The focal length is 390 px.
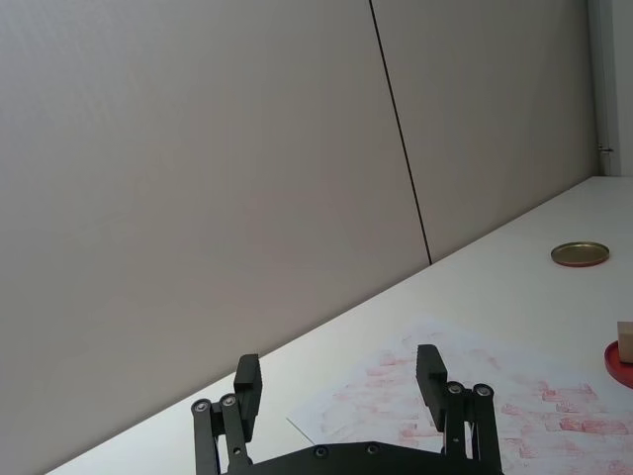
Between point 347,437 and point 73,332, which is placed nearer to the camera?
point 347,437

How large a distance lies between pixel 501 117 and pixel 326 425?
0.546m

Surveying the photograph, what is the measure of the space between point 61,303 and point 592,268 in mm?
598

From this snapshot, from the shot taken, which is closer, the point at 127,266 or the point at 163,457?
the point at 163,457

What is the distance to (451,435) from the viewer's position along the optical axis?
5.55 inches

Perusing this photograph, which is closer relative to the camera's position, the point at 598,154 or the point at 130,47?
the point at 130,47

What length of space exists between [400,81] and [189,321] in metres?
0.412

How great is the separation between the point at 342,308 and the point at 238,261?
164 millimetres

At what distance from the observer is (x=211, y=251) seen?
1.447 feet

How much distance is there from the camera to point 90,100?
0.369m

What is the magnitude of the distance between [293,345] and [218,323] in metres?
0.099

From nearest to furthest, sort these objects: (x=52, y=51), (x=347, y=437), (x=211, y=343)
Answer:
(x=347, y=437) < (x=52, y=51) < (x=211, y=343)

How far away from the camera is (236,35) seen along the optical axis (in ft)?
1.397

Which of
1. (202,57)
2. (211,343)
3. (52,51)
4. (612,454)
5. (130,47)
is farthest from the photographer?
(211,343)

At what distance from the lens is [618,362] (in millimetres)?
321

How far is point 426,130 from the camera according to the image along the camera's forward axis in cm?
56.6

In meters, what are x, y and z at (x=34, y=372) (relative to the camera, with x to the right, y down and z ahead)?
(-0.274, 0.136, 0.372)

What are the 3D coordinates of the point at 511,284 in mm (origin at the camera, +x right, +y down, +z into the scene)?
(244, 67, 489)

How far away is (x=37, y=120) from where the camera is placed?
351 mm

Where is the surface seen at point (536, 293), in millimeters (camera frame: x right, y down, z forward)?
(258, 73, 458)

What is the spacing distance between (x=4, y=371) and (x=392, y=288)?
449 millimetres

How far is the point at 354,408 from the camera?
35.9cm

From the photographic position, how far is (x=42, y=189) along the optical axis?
35.9 cm
